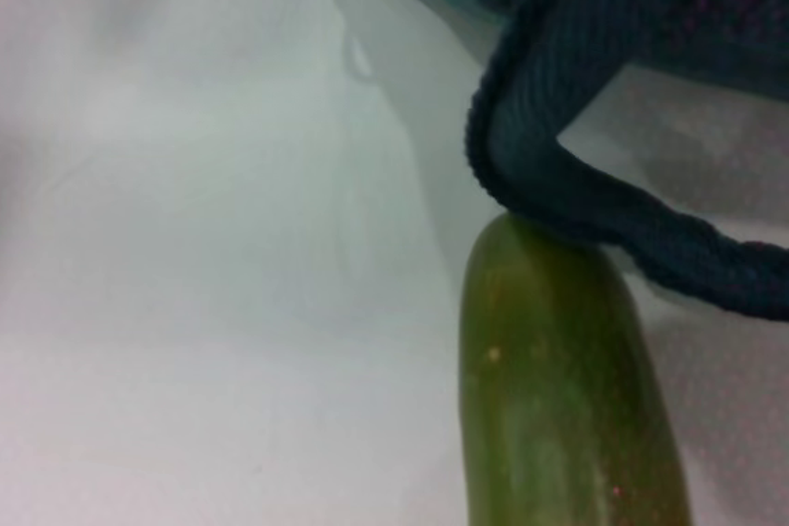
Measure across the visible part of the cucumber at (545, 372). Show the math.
Actual size ≈ 4.2 cm
Endpoints: (459, 377), (652, 366)
Size in the image = √((652 - 459)² + (377 - 366)²) = 193 px
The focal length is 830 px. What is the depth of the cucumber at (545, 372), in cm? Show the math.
Distance from the camera = focal length · actual size / size in the image = 830 · 4.2 / 193 = 18.1 cm
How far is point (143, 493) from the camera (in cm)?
21.9
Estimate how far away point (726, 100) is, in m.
0.228
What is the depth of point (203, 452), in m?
0.219
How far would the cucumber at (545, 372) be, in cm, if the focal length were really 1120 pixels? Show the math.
Distance from the camera = focal length · actual size / size in the image = 1120 · 4.2 / 193 = 24.4 cm
